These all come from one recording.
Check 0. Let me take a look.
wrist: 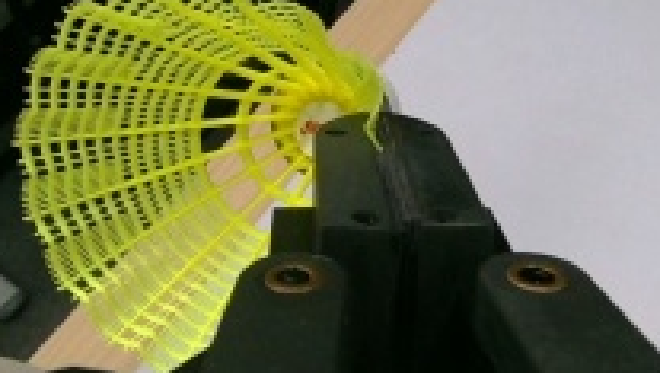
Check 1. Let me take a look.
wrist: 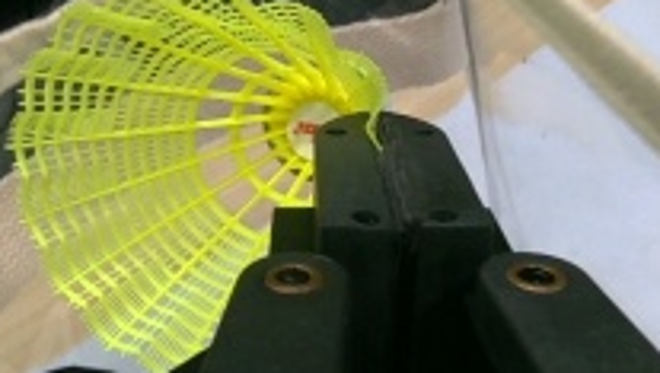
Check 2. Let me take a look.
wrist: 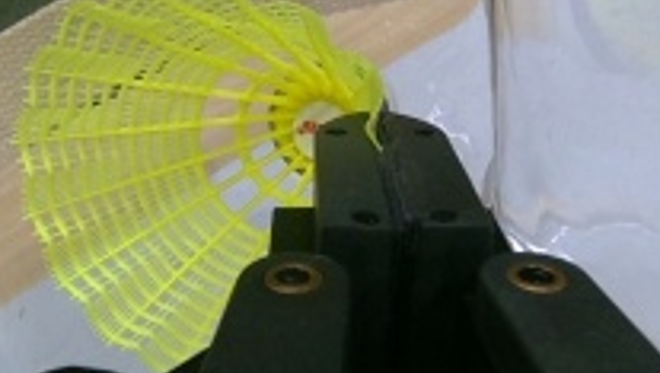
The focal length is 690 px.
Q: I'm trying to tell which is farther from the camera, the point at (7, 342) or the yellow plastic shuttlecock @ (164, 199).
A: the point at (7, 342)
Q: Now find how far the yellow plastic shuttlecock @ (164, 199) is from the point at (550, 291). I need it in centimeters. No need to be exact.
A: 11 cm
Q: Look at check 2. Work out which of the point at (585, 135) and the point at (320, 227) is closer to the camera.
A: the point at (320, 227)
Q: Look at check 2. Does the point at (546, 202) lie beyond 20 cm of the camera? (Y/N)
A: Y
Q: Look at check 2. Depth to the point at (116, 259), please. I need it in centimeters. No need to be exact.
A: 16 cm
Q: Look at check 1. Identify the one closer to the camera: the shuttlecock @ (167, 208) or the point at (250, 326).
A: the point at (250, 326)
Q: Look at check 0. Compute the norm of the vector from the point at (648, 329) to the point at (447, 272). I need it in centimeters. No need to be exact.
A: 30 cm
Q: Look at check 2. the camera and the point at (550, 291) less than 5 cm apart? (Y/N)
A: N
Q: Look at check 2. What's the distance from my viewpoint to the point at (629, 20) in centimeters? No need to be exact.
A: 34 cm
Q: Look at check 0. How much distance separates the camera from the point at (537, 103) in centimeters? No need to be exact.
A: 46 cm
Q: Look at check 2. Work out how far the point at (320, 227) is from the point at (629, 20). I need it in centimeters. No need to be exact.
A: 31 cm
